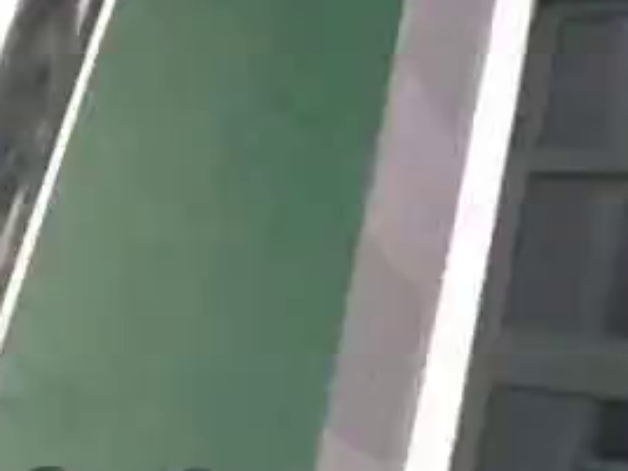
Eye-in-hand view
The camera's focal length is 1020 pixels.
camera to the spot at (280, 141) distance pls
=> approximately 0.61 metres
Which has the larger depth value, the spot at (526, 216) or the spot at (404, 256)?
=> the spot at (526, 216)
Which of the spot at (601, 202) and the spot at (64, 378) is at the front, depth-wise?
=> the spot at (64, 378)
Give the depth of the spot at (432, 319) relative to the camera.
=> approximately 2.70 metres
Tell me the distance from the viewpoint to the spot at (219, 303).
=> approximately 0.56 metres
Estimate the true distance between the spot at (280, 141) and the spot at (219, 303).
=> approximately 0.11 metres
